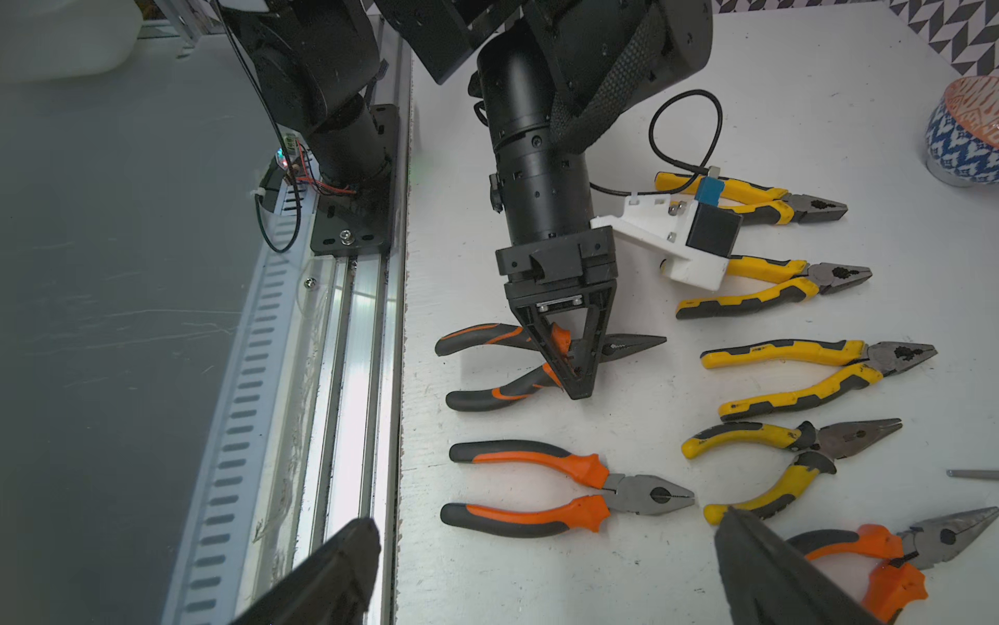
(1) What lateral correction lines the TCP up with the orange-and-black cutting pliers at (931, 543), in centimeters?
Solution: 25.0 to the right
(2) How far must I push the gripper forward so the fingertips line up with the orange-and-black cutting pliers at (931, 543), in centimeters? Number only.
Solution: 7.5
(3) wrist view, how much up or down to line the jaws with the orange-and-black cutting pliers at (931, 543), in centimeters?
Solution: 11.9 down
